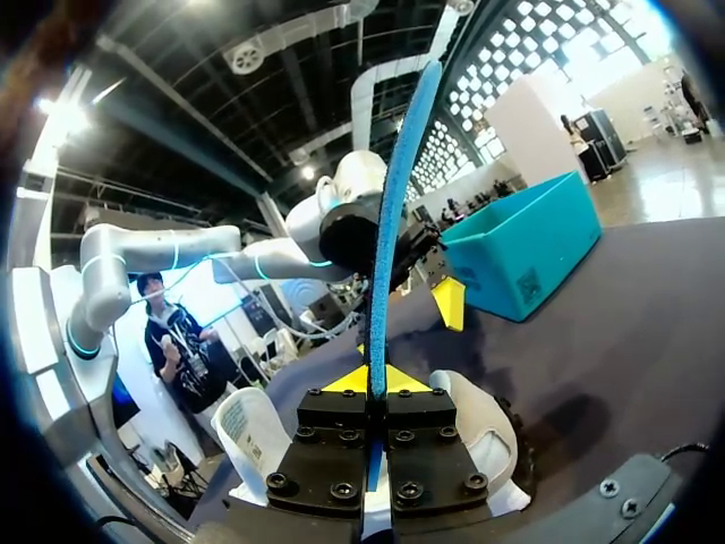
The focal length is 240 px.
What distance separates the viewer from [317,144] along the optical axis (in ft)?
17.728

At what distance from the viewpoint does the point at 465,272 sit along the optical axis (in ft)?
1.304

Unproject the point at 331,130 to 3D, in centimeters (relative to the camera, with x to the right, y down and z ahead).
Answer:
(-123.1, -386.3, 528.9)

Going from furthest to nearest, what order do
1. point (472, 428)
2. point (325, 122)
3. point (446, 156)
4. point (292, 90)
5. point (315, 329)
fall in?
point (446, 156), point (325, 122), point (292, 90), point (315, 329), point (472, 428)

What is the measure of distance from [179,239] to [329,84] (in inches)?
210.93

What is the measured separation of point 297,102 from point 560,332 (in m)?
5.747

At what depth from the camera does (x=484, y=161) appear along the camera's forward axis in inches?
217.58

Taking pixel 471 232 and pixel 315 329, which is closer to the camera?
pixel 471 232

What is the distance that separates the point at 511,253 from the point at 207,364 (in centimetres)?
175.8

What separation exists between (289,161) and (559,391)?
693.6 centimetres

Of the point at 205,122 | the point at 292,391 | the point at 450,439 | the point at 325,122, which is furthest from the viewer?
the point at 325,122

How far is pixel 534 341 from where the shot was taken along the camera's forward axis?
246mm

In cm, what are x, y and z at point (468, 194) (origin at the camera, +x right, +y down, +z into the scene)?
(260.1, -244.8, 626.7)

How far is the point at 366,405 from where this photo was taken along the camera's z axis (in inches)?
3.07

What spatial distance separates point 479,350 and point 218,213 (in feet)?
23.475

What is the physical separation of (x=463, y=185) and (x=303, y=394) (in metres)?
7.000

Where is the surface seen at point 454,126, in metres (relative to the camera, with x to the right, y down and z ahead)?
(2.219, -4.440, 5.670)

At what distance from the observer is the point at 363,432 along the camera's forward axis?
6.8 cm

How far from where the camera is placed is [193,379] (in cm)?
107.2

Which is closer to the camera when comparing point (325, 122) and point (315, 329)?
point (315, 329)

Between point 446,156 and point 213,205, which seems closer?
point 213,205

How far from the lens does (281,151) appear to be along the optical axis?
519.4 cm

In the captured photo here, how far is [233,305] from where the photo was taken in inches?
70.74
